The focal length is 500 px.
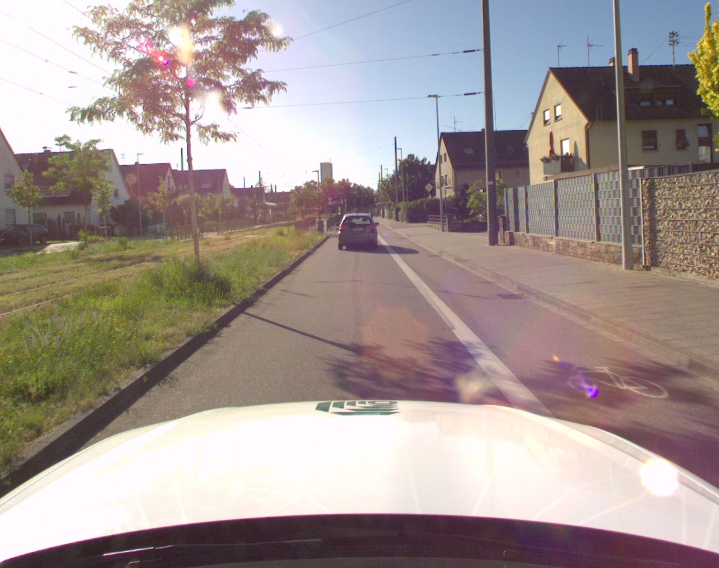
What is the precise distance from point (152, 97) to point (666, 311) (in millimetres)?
8106

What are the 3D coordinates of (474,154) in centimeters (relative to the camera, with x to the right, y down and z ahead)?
(1333, -1495, 5695)

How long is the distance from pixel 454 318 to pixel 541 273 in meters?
4.39

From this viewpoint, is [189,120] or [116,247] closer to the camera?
[189,120]

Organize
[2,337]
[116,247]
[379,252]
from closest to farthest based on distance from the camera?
[2,337], [379,252], [116,247]

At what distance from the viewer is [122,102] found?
8.27 metres

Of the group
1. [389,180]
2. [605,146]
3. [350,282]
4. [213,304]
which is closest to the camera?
[213,304]

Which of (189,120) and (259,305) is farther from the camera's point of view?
(189,120)

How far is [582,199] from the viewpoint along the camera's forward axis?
1292 centimetres

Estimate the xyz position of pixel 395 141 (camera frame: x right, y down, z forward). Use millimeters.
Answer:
(4622, -18188, 62770)

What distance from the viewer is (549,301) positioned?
8.46m

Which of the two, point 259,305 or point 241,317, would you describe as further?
point 259,305

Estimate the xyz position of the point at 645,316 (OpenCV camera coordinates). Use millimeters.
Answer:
(3650, 378, 6583)

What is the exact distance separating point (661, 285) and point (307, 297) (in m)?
6.02

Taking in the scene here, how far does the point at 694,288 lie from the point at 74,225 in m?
53.7

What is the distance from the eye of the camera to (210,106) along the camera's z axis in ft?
31.8

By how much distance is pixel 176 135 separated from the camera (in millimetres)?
10385

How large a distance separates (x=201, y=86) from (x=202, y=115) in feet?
4.65

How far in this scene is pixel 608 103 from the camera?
31189mm

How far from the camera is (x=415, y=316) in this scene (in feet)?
24.6

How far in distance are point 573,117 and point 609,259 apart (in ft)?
80.1

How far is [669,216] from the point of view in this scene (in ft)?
31.1

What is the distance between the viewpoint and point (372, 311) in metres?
7.93
